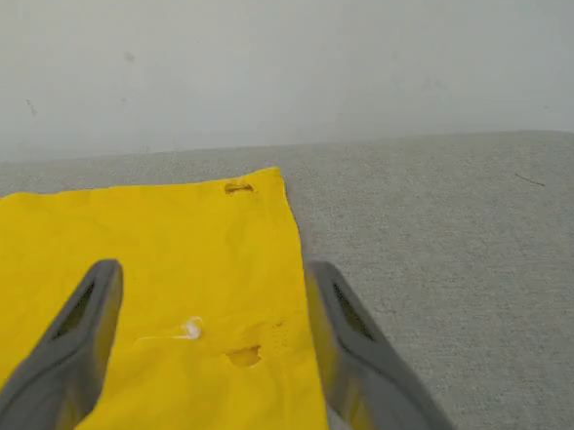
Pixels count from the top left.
1. Looking at this photo, what's the depth of the spot at (162,187)?
approx. 13.9 in
2. Now determine: the spot at (430,254) or the spot at (80,365), which is farther from the camera?
the spot at (430,254)
3. Give me the depth of the spot at (104,92).
approx. 20.3 in
4. the spot at (440,220) or the spot at (480,10) nearer to camera
the spot at (440,220)
5. Please report the distance between the lens and the spot at (111,138).
approx. 21.9 in
6. Length of the straight line joining the spot at (111,138) and the spot at (104,92)?
approx. 2.4 in
